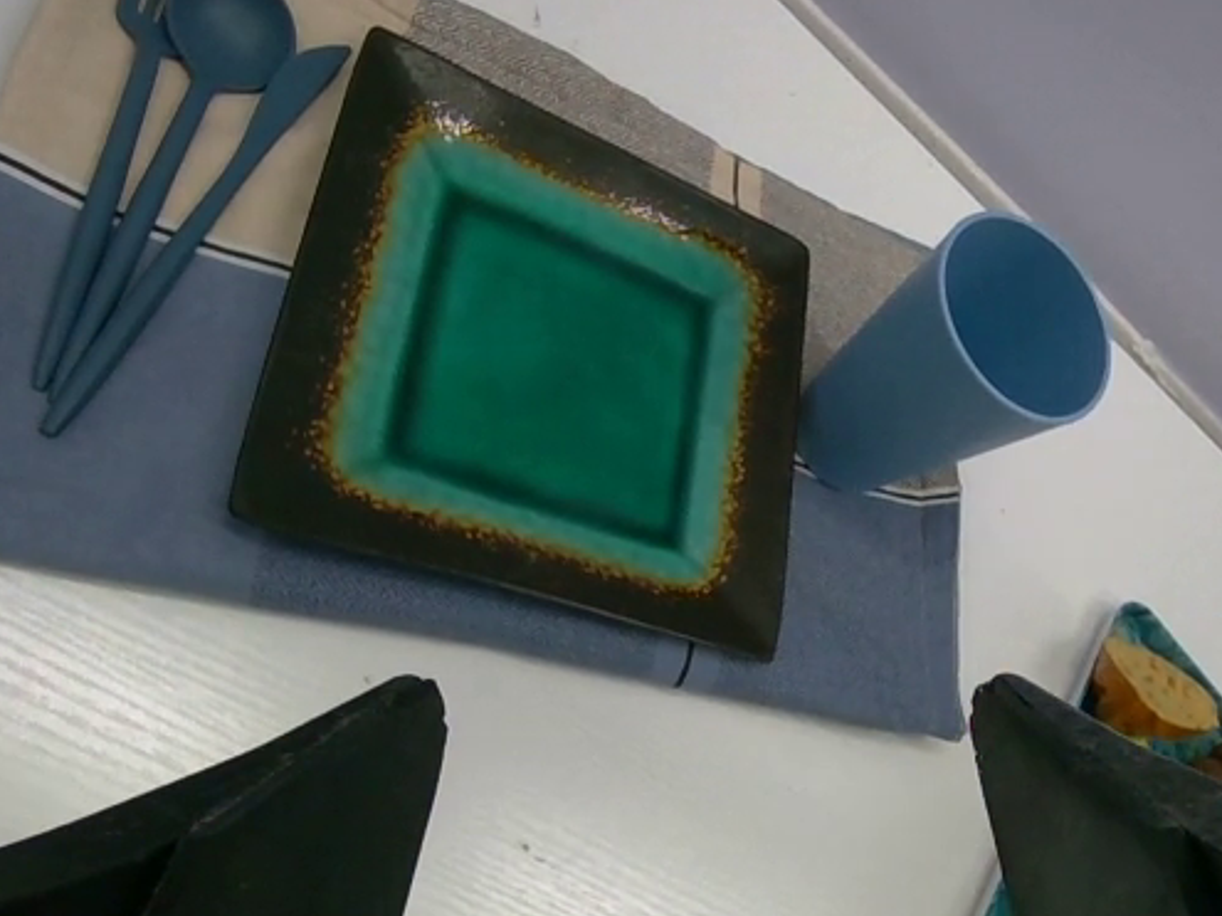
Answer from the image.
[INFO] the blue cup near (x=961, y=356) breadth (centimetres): 7.4
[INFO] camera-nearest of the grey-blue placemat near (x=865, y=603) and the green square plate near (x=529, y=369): green square plate
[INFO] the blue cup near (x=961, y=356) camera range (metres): 0.343
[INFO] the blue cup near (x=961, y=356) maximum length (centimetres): 13.1
